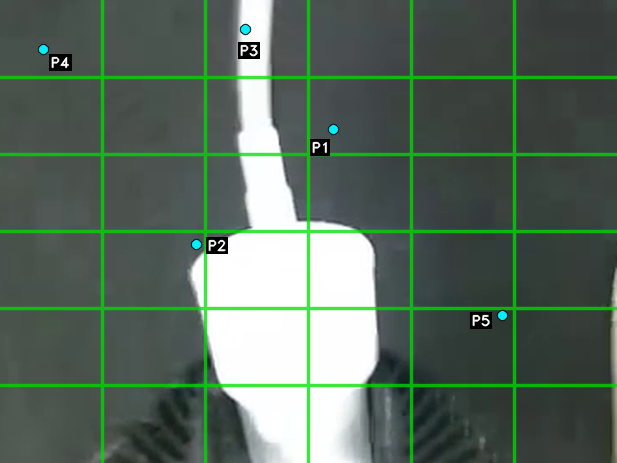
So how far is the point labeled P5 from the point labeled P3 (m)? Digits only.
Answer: 0.082
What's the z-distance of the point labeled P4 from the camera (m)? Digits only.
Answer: 0.153
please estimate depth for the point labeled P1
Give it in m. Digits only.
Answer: 0.159
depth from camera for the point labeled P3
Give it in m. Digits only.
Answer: 0.153
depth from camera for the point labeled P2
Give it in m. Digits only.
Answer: 0.162
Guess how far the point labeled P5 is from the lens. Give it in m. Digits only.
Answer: 0.169
